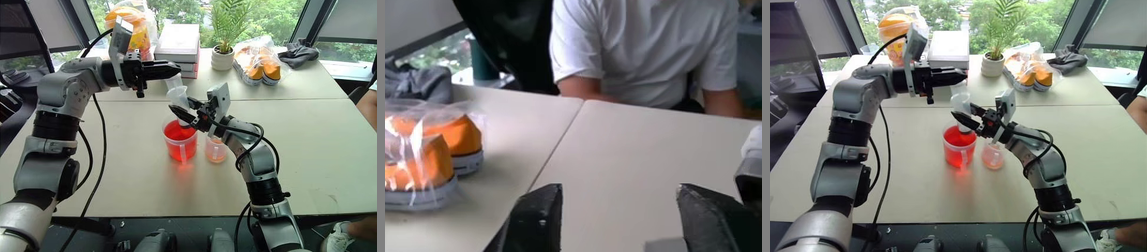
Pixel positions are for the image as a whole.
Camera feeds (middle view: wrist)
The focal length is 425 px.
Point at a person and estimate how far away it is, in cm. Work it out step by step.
Pixel: (649, 17)
Edge pixels: (553, 5), (737, 12)
Apparent size = √((737 - 553)² + (12 - 5)²) = 184 px
Actual size ≈ 44.8 cm
Depth = focal length · actual size / apparent size = 425 · 44.8 / 184 = 103.5 cm
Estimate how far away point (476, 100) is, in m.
0.74
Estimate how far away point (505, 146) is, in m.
0.60
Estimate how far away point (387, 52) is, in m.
1.08
